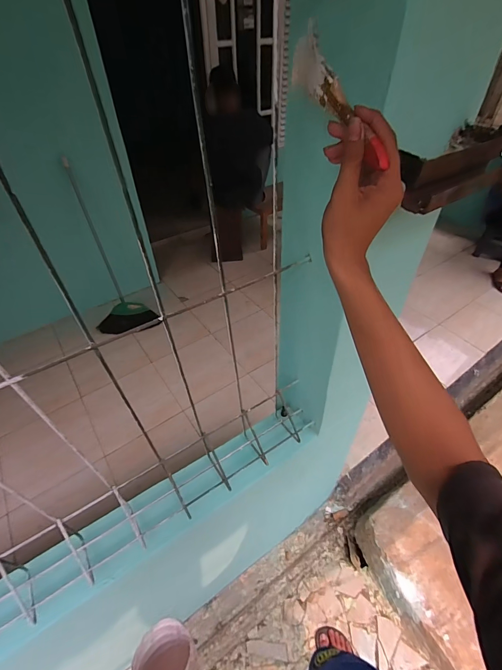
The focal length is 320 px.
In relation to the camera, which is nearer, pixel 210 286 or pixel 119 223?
pixel 119 223

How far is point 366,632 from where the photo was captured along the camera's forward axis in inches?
45.85

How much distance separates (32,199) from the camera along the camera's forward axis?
1794mm

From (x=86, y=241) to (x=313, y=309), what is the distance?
1.884 metres

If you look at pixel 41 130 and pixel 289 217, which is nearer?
pixel 289 217

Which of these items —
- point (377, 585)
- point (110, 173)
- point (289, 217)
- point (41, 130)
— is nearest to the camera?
point (289, 217)

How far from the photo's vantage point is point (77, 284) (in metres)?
2.134

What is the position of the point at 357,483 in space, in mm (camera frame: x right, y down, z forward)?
(498, 693, 1499)

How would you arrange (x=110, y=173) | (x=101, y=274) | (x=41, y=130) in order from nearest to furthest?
(x=41, y=130), (x=110, y=173), (x=101, y=274)

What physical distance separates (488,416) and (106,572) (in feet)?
6.217

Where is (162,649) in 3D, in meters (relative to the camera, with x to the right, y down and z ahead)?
(-0.097, 0.341, 0.350)

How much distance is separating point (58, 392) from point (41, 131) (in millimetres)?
1359

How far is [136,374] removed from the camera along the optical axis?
1738mm

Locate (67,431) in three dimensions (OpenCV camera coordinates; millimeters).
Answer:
(-922, 483, 1616)

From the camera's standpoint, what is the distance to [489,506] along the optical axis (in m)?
0.278

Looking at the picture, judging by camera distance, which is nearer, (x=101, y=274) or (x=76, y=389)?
(x=76, y=389)

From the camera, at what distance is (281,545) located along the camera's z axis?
1389 mm

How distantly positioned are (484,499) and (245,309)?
2118 mm

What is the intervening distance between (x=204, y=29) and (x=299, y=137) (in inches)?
93.36

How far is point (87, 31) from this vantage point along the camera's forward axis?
55.47 inches

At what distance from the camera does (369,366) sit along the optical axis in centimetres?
37.8

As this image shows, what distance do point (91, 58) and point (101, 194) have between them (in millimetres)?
664

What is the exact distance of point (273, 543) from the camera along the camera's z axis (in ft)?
4.407
